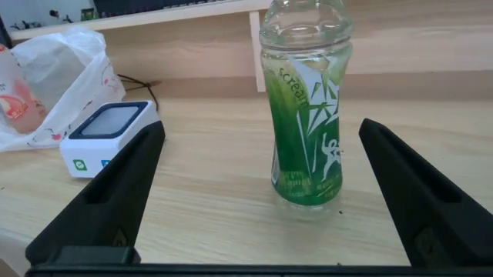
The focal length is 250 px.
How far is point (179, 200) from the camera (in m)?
0.301
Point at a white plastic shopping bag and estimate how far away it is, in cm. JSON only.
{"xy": [66, 57], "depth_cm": 58.9}
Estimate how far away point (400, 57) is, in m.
0.464
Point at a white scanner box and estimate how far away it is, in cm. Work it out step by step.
Position in the image: (107, 138)
Opposite edges: (68, 167), (144, 100)
Size in pixels = √((144 − 68)² + (167 − 100)²) = 101 px
Actual size ≈ 13.9 cm
Distance from the camera = focal length × actual size / size in pixels = 250 × 13.9 / 101 = 34.4 cm
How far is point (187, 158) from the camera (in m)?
0.369
